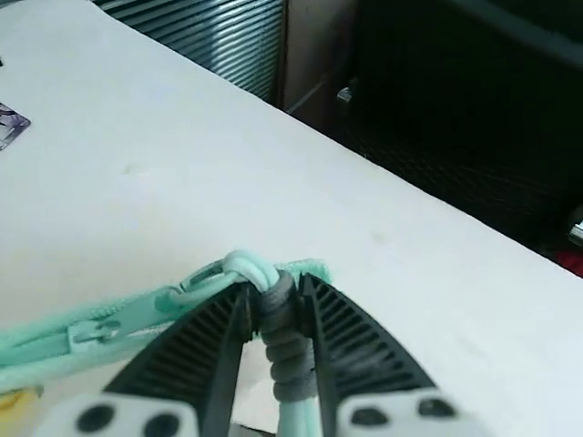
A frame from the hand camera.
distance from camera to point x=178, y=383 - 86 mm
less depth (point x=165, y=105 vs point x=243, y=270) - Point x=243, y=270
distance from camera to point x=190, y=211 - 435 mm
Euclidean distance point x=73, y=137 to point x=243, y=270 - 431 mm
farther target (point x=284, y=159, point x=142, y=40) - Point x=142, y=40
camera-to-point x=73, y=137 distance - 473 mm
